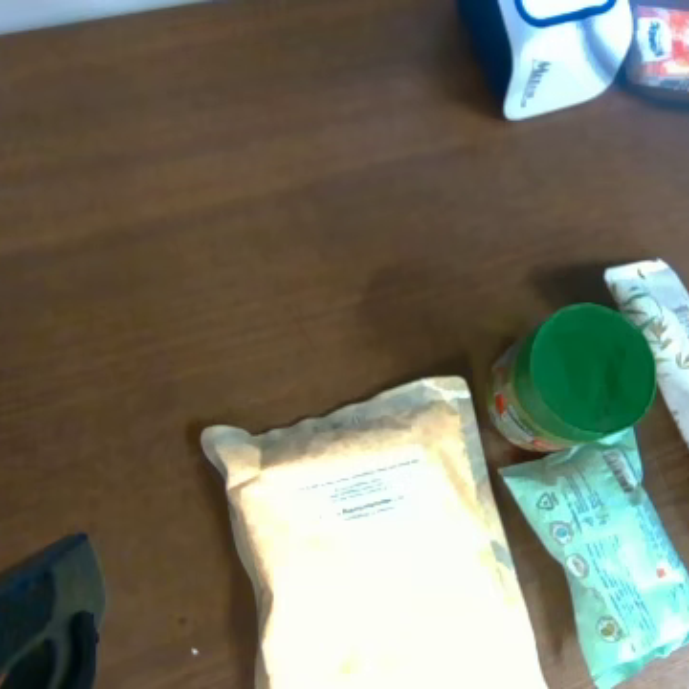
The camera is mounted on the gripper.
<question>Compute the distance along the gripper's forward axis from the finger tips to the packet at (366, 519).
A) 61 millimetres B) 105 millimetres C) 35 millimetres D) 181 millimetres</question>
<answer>D</answer>
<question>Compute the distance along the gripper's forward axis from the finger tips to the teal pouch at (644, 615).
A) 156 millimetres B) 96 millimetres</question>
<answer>A</answer>
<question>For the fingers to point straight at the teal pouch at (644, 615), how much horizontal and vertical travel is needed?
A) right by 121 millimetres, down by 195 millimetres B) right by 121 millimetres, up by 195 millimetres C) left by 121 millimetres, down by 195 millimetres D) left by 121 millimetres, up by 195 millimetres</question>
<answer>A</answer>
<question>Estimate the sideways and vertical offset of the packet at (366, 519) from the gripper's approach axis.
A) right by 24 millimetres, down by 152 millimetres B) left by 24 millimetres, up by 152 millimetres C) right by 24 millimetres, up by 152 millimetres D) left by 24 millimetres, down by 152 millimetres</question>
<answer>D</answer>
